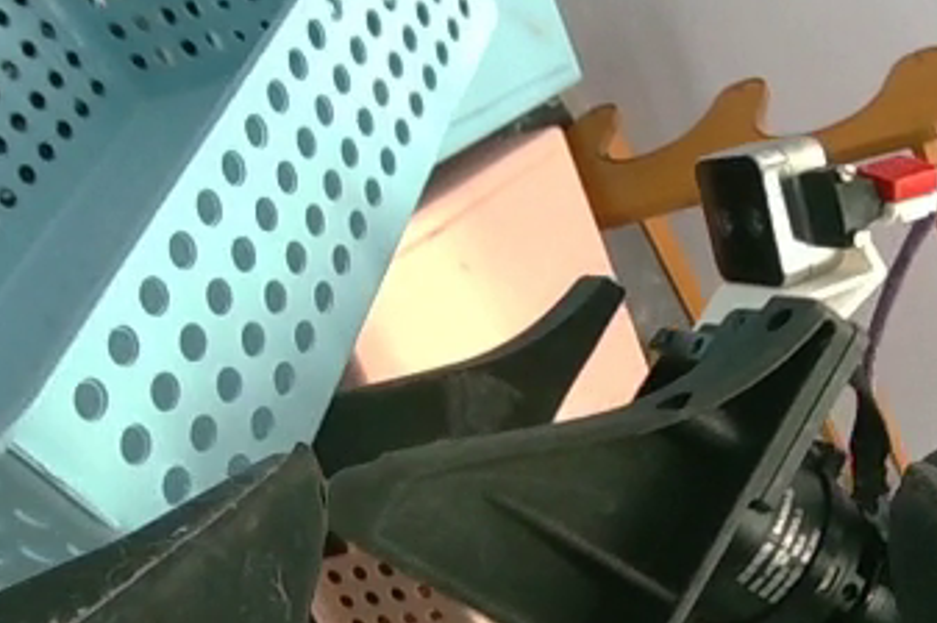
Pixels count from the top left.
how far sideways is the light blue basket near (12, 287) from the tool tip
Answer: Left 22.9 cm.
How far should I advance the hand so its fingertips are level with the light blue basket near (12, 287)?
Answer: Roughly 20.0 cm.
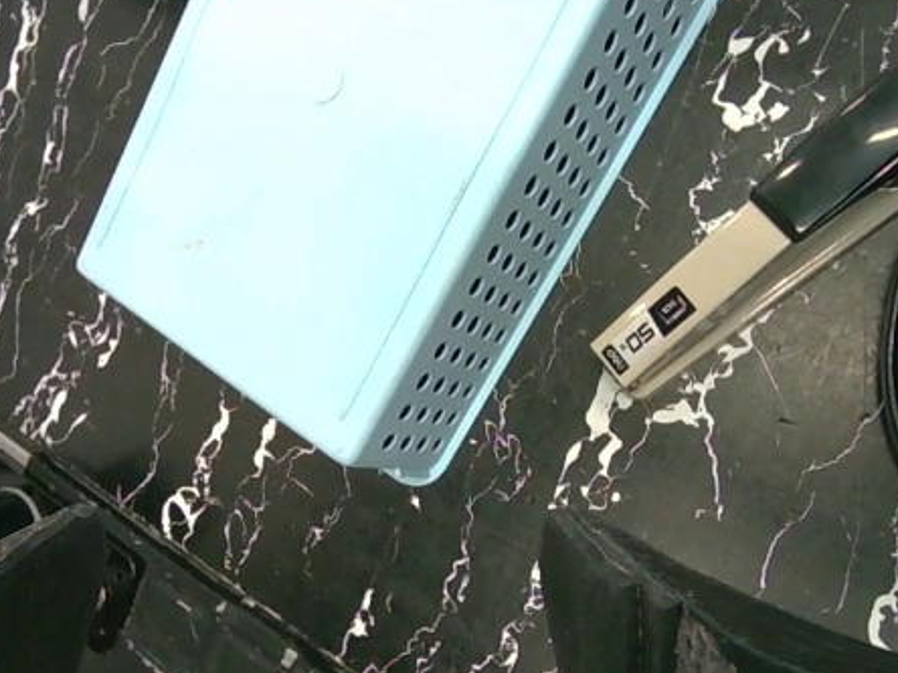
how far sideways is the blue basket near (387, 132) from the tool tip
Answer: Right 2.1 cm.
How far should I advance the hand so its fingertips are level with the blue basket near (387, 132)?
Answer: Roughly 21.2 cm.
